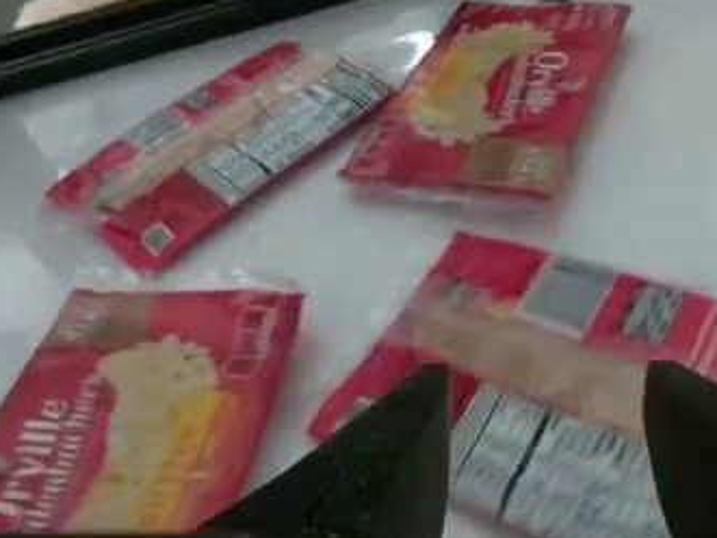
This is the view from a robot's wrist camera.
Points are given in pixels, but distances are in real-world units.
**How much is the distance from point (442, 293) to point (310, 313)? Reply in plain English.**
The distance of point (442, 293) from point (310, 313) is about 6 centimetres.

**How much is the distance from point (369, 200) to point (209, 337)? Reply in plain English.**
The distance of point (369, 200) from point (209, 337) is about 10 centimetres.

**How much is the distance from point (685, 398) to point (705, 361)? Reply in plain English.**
The distance of point (685, 398) from point (705, 361) is about 14 centimetres.

